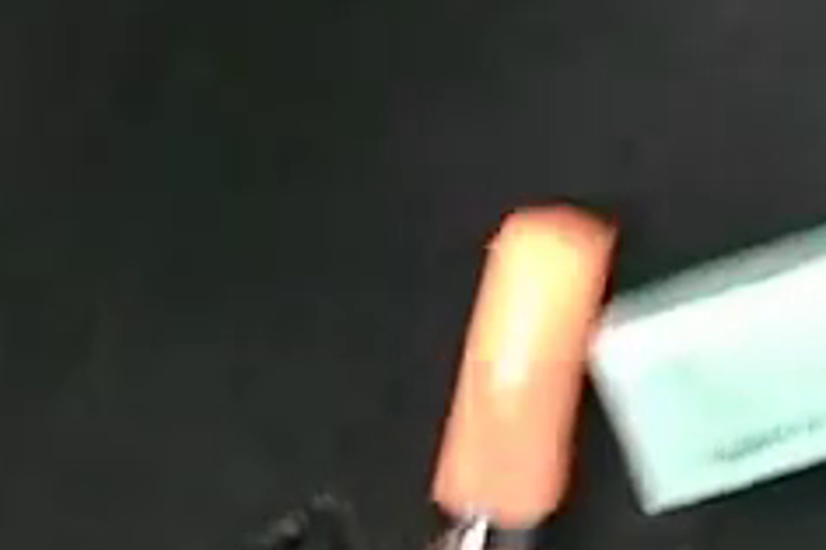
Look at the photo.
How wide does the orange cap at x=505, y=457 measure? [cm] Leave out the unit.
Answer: 1.0
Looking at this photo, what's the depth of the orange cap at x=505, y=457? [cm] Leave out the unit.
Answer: 13.7
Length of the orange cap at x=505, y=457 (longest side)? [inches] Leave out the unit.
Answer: 1.1
